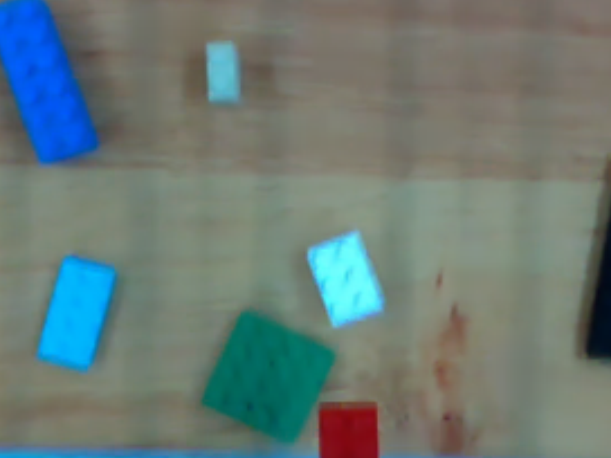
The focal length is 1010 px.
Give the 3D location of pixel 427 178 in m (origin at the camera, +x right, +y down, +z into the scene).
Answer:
(0.038, -0.016, 0.312)

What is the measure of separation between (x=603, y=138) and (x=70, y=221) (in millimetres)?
167

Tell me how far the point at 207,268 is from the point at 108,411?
0.06 metres

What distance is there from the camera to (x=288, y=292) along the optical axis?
12.49 inches

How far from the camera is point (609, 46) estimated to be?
0.31 m

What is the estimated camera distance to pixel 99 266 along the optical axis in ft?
1.05

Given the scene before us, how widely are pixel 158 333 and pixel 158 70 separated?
3.22 inches

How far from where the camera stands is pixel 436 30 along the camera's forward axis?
12.20 inches

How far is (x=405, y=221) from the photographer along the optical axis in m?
0.31

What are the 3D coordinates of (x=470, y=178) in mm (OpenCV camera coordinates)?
(51, -16, 311)

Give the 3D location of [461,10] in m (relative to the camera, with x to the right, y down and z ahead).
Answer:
(0.048, -0.067, 0.309)

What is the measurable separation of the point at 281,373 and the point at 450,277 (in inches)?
2.38

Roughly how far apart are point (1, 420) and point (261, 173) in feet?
0.37

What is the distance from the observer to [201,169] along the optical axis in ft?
1.04

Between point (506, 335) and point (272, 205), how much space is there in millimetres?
83

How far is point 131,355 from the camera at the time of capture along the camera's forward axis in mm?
322

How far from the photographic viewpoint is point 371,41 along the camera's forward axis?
31.2 centimetres

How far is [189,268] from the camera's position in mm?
319
